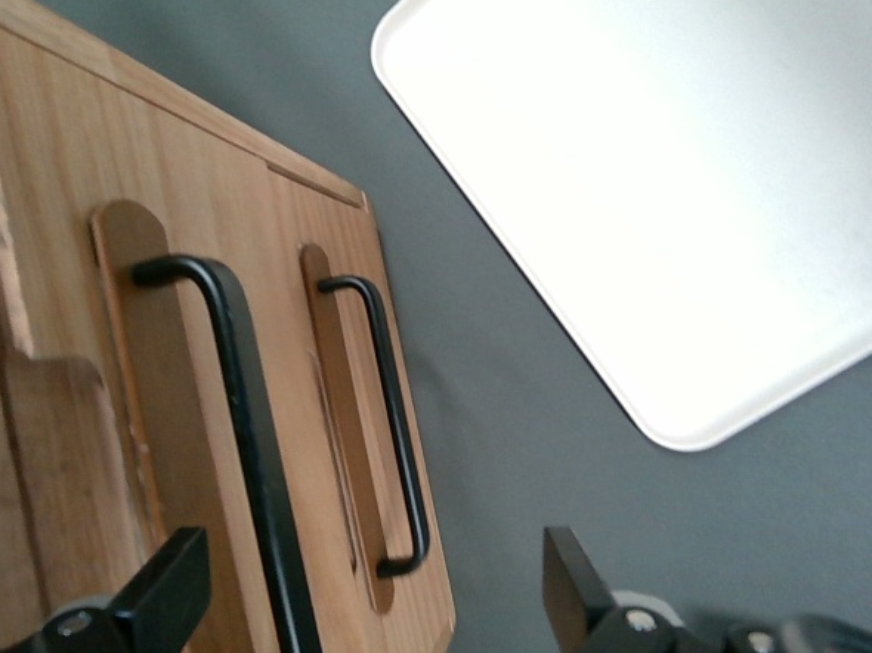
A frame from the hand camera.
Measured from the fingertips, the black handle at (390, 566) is 6.9 inches away.
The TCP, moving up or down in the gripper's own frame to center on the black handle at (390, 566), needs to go 3.6 inches down.
